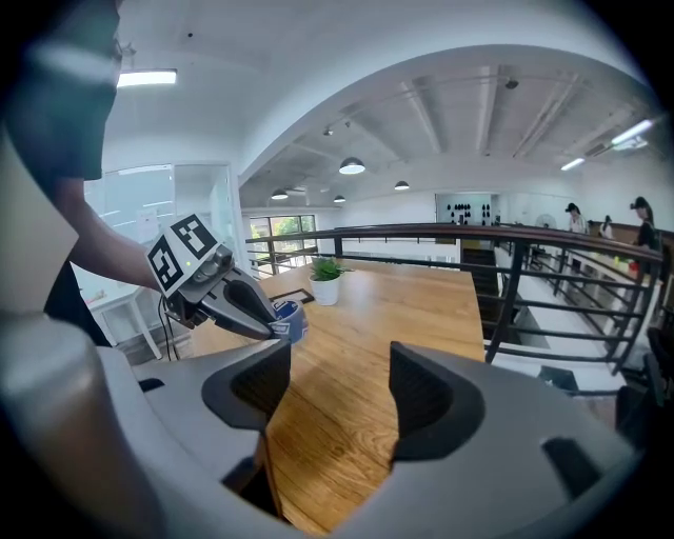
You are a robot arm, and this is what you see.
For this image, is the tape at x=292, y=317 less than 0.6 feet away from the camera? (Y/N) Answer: N
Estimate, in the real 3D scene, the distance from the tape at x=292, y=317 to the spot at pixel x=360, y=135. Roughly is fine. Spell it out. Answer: fifteen feet
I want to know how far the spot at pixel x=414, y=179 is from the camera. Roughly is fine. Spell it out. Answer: sixteen feet
